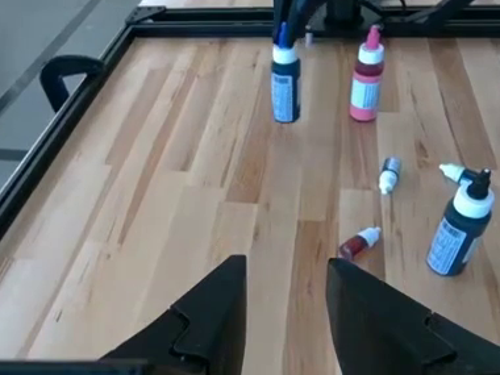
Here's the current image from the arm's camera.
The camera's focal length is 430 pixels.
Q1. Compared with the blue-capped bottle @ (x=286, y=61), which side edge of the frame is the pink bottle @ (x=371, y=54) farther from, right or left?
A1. left

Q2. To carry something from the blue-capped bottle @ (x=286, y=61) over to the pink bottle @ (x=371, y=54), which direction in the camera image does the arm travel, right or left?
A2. right

